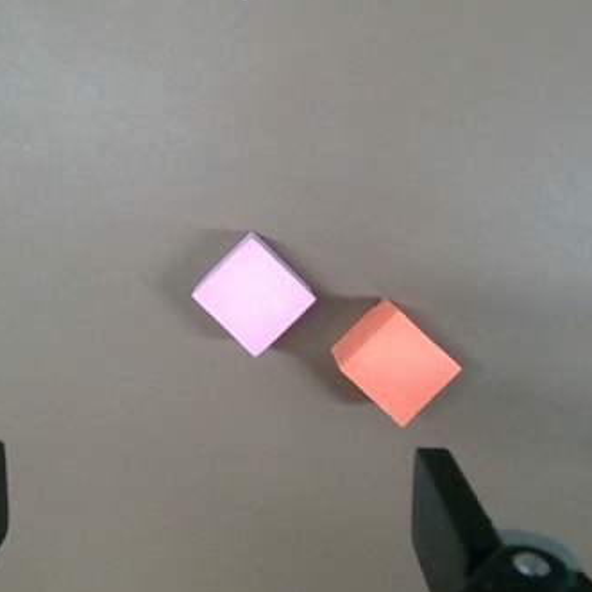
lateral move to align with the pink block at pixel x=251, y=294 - 0.3 in to the right
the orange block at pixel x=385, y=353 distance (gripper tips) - 13.4 in
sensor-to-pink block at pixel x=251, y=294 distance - 19.0 in
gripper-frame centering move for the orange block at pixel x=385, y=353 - 4.0 in to the right, 2.3 in down
